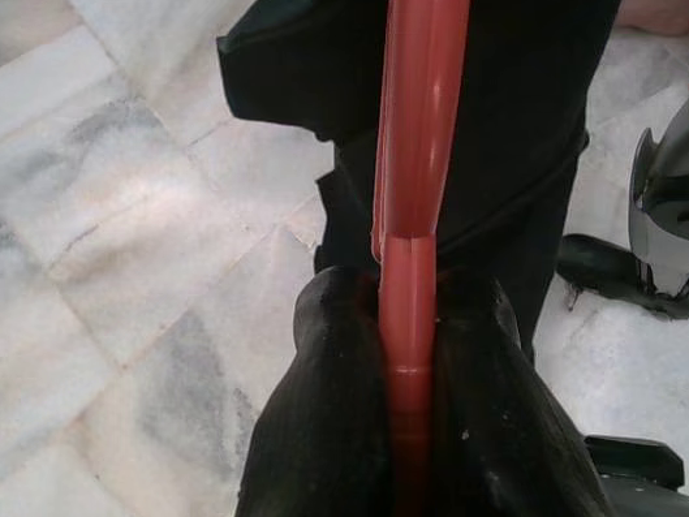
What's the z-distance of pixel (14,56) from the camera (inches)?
Approximately 34.4 inches.
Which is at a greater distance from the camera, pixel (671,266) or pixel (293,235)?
Pixel (293,235).
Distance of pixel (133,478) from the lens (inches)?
Approximately 27.3 inches.
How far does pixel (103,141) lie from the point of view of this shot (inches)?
Approximately 32.1 inches.
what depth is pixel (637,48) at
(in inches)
Approximately 29.9 inches.
